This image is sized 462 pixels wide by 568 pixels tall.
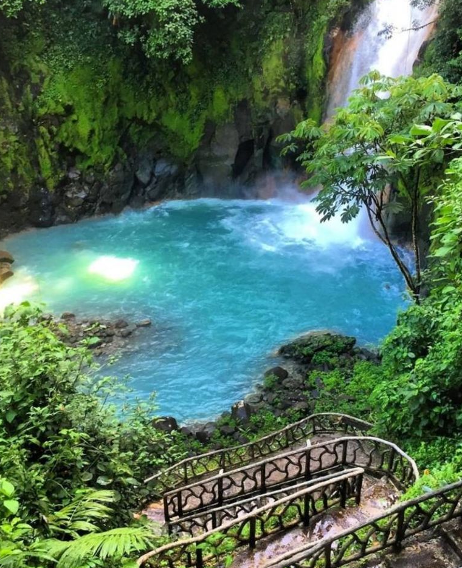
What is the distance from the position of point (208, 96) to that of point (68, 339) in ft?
40.0

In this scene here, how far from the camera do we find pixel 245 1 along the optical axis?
19462 millimetres

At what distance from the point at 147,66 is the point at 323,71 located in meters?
6.87

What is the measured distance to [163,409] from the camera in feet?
36.1

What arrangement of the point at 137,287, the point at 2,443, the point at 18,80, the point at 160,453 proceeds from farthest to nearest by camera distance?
the point at 18,80, the point at 137,287, the point at 160,453, the point at 2,443

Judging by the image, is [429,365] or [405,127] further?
[405,127]

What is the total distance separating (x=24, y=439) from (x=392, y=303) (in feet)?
38.8

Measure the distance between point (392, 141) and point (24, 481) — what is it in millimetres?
3577

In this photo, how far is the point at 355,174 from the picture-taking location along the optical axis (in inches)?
352

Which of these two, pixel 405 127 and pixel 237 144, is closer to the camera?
pixel 405 127

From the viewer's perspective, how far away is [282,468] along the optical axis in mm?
7903

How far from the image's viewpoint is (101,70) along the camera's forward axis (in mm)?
19627

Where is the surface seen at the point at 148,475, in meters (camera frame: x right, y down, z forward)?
(-1.20, 2.78, 7.30)

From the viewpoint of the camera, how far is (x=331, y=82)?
59.3 ft

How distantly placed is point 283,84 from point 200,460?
587 inches

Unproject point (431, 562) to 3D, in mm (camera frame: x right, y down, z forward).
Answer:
(1653, 2293, 4075)

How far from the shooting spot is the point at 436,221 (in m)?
4.24

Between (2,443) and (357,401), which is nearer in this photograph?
(2,443)

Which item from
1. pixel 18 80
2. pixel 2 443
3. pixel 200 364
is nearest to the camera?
pixel 2 443

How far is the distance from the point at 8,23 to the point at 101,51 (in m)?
3.21

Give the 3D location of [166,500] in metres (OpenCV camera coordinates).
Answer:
(-0.82, 2.76, 6.39)

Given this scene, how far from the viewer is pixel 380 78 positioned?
9.41 metres

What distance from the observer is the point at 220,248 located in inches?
710
